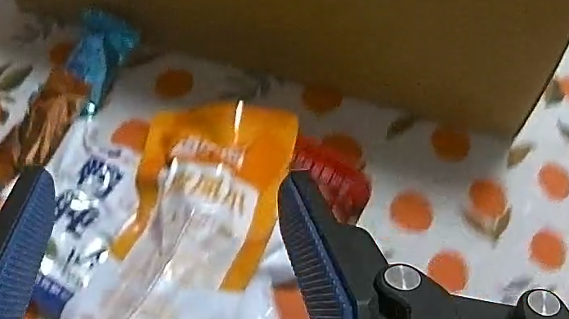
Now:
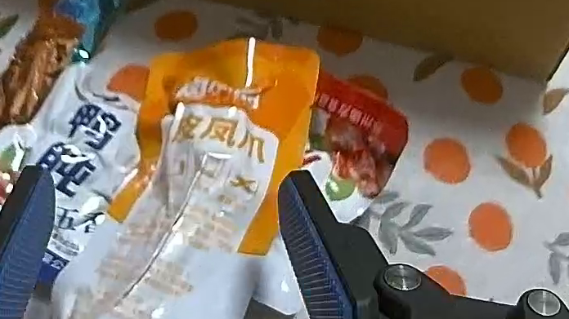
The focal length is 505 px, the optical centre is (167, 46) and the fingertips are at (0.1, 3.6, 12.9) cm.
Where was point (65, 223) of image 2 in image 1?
[73, 259]
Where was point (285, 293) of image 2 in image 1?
out of view
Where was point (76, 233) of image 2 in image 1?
[82, 268]
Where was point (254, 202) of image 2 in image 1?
[234, 248]
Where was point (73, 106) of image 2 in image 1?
[81, 158]
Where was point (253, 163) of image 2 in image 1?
[234, 215]
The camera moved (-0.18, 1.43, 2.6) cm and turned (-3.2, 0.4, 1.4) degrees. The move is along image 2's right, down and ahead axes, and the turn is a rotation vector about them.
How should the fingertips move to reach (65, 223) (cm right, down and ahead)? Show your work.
In image 1: (73, 259)
Lens distortion: too large to triangulate
Depth ≈ 16.0 cm
Right of the camera ≈ -3.4 cm
Down from the camera ≈ 5.9 cm
From the fingertips = (right, down, depth) - fingertips = (-3.4, 5.9, 16.0) - (0.1, 3.6, 12.9) = (-3.5, 2.3, 3.1) cm
If I closed now, would that point be between the fingertips? no
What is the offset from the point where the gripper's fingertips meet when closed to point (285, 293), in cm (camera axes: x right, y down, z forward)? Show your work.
In image 1: out of view, so can't triangulate
Depth ≈ 13.5 cm
Right of the camera ≈ 3.5 cm
Down from the camera ≈ 7.4 cm
From the fingertips = (right, down, depth) - fingertips = (3.5, 7.4, 13.5) - (0.1, 3.6, 12.9) = (3.4, 3.8, 0.6) cm
If I closed now, would that point be between the fingertips? no
